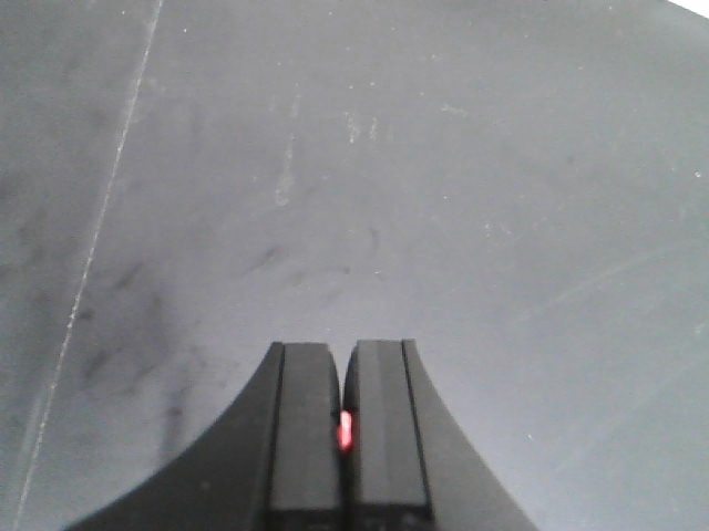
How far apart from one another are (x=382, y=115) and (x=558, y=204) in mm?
103

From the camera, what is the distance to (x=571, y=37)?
0.327 metres

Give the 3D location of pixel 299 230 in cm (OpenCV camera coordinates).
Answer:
(-1.8, -0.4, 23.3)

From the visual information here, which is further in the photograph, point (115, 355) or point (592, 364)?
point (592, 364)

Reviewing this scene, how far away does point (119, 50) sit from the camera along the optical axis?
0.232 metres

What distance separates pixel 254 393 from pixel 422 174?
0.187 meters

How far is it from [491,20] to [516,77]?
37mm

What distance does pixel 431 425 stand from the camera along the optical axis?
3.38 inches

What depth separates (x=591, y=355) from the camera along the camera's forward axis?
0.262 meters

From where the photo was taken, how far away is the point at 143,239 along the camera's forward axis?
211 mm

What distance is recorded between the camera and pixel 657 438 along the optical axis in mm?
259

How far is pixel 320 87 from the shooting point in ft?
0.849

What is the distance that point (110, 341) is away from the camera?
0.643 ft

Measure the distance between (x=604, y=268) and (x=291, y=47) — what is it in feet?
0.628

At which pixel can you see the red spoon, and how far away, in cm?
[345,428], 8.6 cm

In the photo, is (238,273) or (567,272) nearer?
(238,273)

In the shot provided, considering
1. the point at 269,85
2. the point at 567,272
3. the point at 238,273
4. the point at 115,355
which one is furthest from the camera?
the point at 567,272

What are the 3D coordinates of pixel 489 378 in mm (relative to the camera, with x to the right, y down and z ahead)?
(64, 61, 240)
